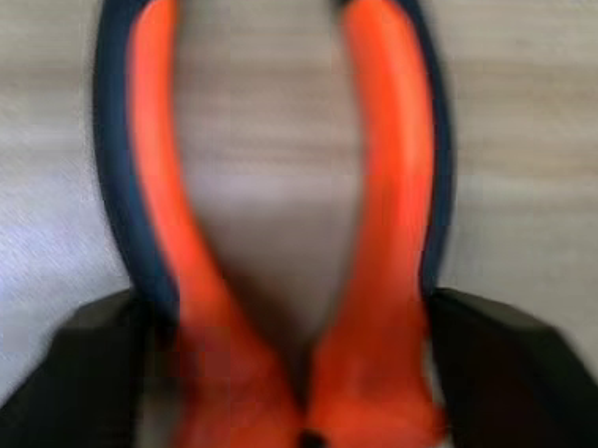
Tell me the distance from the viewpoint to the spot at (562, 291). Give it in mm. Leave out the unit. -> 123
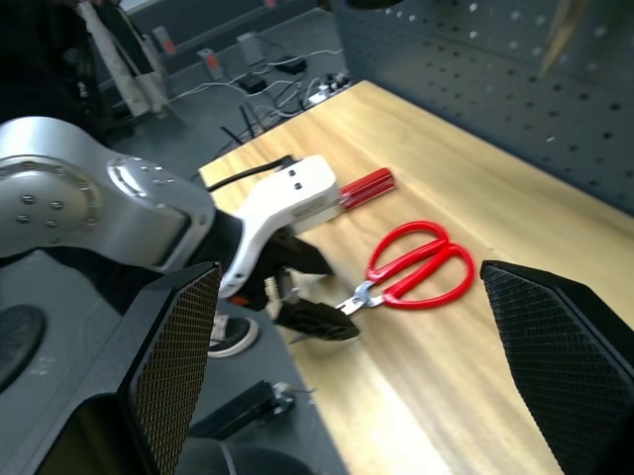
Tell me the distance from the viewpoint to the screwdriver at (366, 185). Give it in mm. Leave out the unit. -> 409
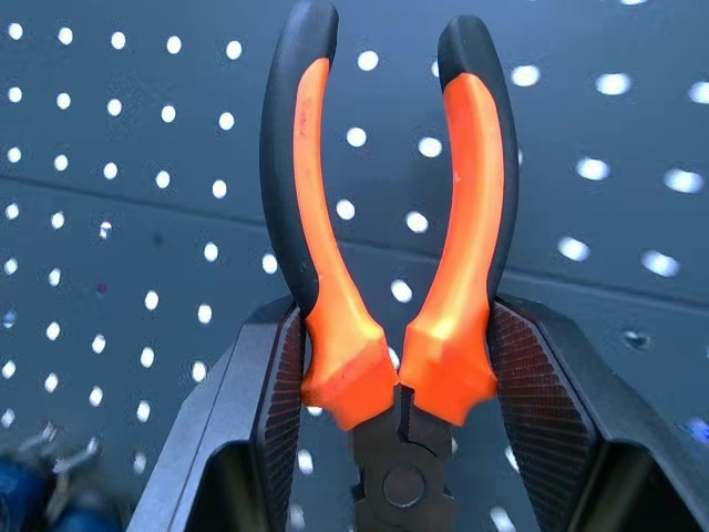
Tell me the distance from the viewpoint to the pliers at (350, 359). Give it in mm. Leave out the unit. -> 83
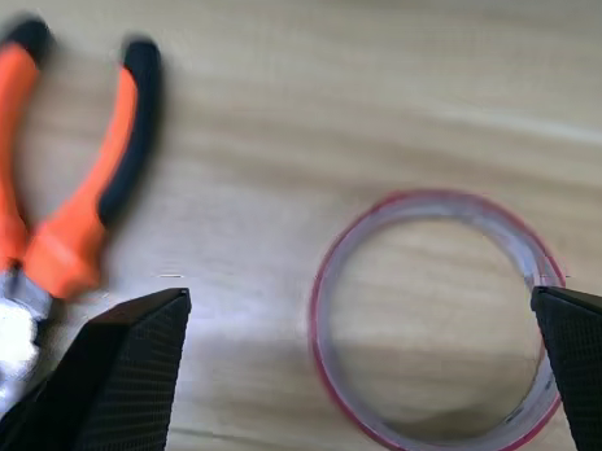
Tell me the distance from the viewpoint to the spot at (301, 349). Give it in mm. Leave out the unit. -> 178
